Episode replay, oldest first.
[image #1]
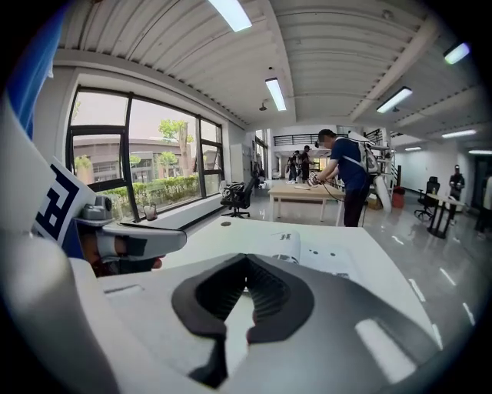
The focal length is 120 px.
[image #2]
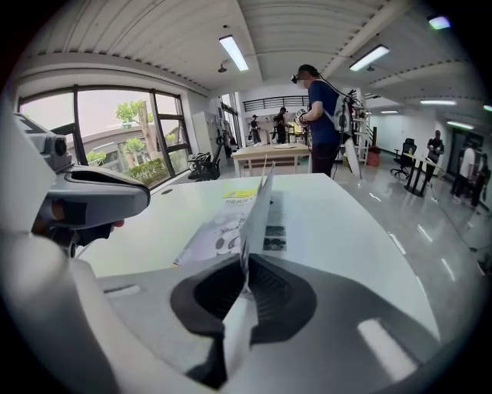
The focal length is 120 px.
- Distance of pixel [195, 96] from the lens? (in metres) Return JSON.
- {"answer_m": 2.6}
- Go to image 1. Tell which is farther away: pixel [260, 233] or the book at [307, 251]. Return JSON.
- {"answer": "pixel [260, 233]"}
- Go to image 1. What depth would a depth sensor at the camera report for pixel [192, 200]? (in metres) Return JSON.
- {"answer_m": 2.6}
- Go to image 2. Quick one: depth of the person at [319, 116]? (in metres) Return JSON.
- {"answer_m": 0.8}
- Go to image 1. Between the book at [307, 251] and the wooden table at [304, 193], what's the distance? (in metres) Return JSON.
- {"answer_m": 1.1}
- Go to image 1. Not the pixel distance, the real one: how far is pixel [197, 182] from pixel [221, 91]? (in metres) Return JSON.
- {"answer_m": 2.3}
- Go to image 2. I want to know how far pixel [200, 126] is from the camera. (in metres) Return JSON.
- {"answer_m": 2.7}
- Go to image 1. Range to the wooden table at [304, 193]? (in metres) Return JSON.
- {"answer_m": 1.3}
